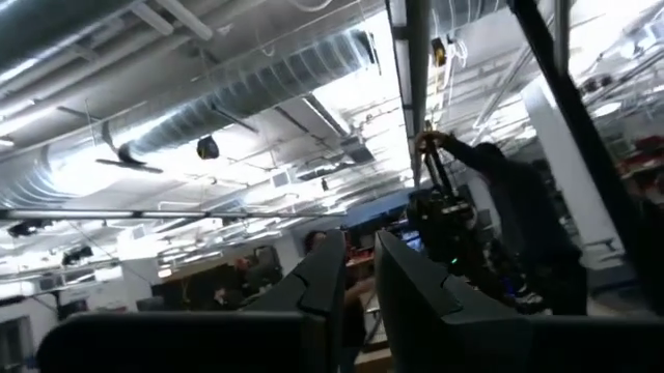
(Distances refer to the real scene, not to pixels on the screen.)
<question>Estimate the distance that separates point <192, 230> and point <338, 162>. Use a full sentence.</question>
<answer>The real-world distance between point <192, 230> and point <338, 162> is approximately 2.87 meters.</answer>
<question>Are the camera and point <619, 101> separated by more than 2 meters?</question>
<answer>Yes</answer>
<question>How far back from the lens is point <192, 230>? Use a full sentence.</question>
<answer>Seen from the camera, point <192, 230> lies at a depth of 5.97 meters.</answer>
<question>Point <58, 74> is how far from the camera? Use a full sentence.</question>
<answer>The distance from the camera to point <58, 74> is 2.65 meters.</answer>
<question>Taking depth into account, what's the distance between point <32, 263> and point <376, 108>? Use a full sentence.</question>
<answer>Point <32, 263> and point <376, 108> sit about 5.56 meters from each other.</answer>
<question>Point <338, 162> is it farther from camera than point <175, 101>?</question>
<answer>Yes</answer>
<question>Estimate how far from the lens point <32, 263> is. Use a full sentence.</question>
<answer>The camera depth at point <32, 263> is 4.98 meters.</answer>
